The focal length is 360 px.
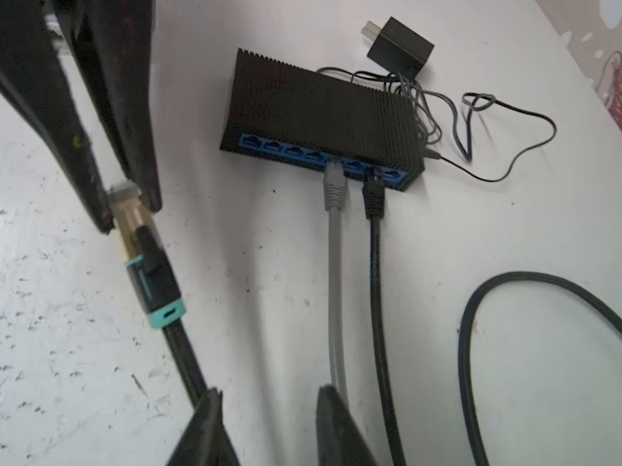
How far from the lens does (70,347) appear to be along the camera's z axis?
162 mm

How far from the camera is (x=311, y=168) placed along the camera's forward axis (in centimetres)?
25.3

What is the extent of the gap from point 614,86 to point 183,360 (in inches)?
23.72

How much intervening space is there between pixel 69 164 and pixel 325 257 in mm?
163

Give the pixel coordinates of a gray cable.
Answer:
(336, 239)

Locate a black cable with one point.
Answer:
[374,239]

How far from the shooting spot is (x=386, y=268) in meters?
0.247

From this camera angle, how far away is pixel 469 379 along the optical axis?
234mm

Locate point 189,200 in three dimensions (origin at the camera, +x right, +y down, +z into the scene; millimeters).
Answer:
(-74, -19, 212)

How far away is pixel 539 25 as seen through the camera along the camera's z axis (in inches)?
19.41

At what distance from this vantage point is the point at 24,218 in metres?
0.174

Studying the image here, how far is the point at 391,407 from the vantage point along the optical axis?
20.7 cm

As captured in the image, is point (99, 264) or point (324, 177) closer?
point (99, 264)

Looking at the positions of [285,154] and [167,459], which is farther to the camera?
[285,154]

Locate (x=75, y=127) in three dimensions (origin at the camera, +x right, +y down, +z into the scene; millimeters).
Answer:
(-62, -26, 87)

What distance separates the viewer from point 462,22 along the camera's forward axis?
427mm

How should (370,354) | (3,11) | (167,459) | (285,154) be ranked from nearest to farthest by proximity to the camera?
(3,11) < (167,459) < (370,354) < (285,154)

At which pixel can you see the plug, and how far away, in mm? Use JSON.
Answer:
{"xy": [138, 226], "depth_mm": 108}

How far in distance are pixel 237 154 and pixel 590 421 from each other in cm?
27.5

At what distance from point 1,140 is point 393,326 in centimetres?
25.1
